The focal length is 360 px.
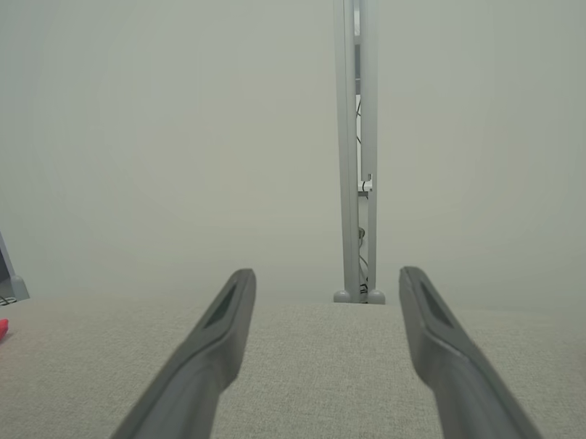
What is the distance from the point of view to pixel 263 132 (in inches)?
29.37

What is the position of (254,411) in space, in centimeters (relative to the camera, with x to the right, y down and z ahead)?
(-3.2, 15.9, 28.8)

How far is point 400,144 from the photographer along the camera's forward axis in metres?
0.681

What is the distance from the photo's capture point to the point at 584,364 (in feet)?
1.011

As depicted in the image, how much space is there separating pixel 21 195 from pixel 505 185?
1.137 meters

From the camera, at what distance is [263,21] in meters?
0.692

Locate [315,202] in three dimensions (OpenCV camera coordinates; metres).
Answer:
(0.048, -0.035, 0.751)

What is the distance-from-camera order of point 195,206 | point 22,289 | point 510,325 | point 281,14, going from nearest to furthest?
point 510,325 < point 281,14 < point 195,206 < point 22,289

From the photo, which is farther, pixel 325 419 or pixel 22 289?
pixel 22 289

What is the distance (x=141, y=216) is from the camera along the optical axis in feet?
2.898

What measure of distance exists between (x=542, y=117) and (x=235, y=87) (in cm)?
56.4

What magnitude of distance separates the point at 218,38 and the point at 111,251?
575 millimetres

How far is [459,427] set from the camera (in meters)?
0.062

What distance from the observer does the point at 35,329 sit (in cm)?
47.7

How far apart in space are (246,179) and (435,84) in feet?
1.343

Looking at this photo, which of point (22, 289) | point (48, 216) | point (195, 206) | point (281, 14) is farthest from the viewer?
point (22, 289)

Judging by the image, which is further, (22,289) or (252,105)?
(22,289)

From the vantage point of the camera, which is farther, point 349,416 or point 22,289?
point 22,289

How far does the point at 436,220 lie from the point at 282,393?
510 mm

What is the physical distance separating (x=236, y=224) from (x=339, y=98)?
0.345 metres

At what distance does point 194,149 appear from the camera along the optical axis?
0.799 meters

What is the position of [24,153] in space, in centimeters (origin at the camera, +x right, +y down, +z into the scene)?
(-65.3, -16.0, 93.2)

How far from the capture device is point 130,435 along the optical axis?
5.7 centimetres
